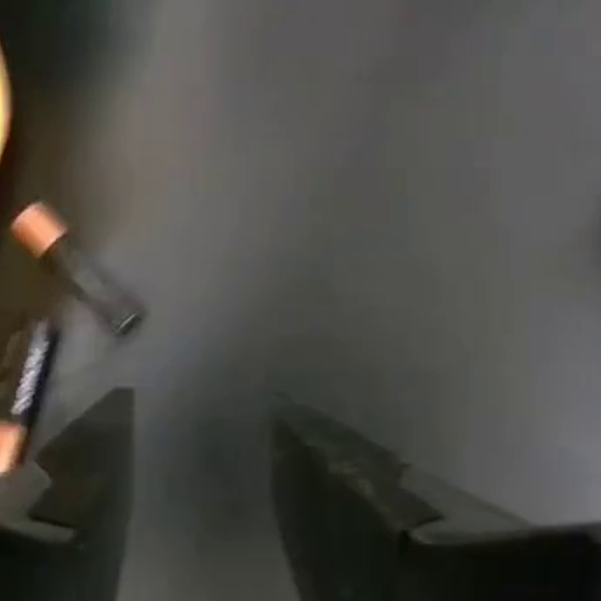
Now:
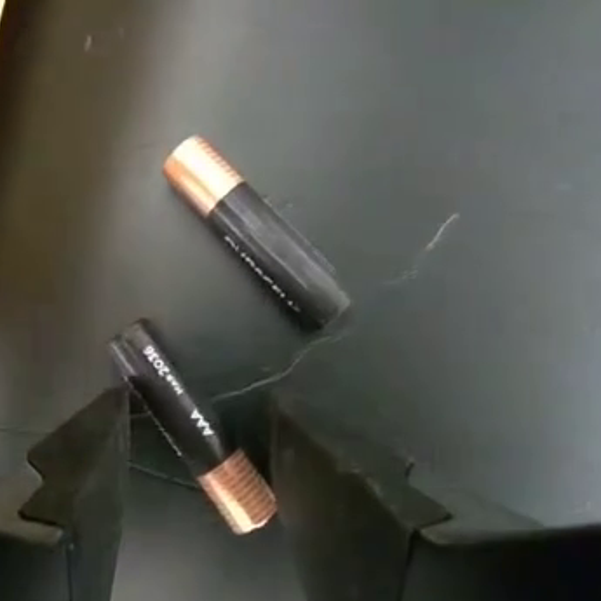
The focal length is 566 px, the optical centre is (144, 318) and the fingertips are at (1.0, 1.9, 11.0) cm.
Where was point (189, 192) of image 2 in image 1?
[29, 244]
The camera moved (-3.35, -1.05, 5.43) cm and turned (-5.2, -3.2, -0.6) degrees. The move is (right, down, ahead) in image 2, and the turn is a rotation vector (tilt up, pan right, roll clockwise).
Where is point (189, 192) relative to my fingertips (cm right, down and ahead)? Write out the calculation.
In image 1: (29, 244)
Lens distortion: small
Corrected for the turn = (29, 244) rotated by (5.2, 3.2, 0.6) degrees = (61, 191)
Shift in x = 61 - 189 = -128 px
Pixels from centre = 61 - 144 = -83 px
Depth = (focal length * move right - pixels from centre * move ahead) / shift = (566 * (-3.35) - (-83) * 5.43) / (-128) = (-1896.1 - (-450.69)) / (-128) = -1445.41 / (-128) = 11.3 cm
Right of the camera = (x - centre x) * depth / focal length = (189 - 144) * 11.3 / 566 = 0.9 cm
Down from the camera = (y - centre y) * depth / focal length = (192 - 318) * 11.3 / 566 = -2.5 cm
From the fingertips = (right, down, depth) - fingertips = (0.9, -2.5, 11.3) - (1.0, 1.9, 11.0) = (-0.1, -4.4, 0.3) cm
Between the fingers? no
